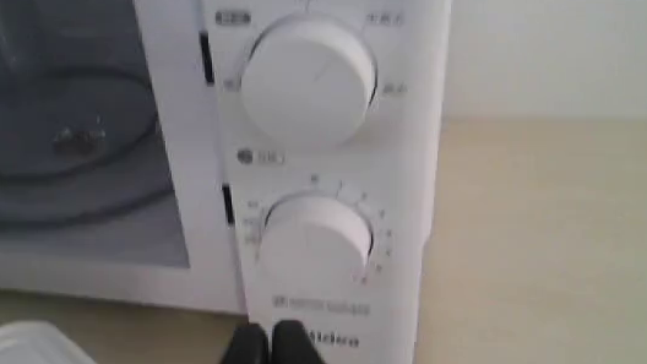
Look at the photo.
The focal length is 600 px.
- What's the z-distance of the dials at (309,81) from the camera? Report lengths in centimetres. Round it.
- Estimated at 20 centimetres.
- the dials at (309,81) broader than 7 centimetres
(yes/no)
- no
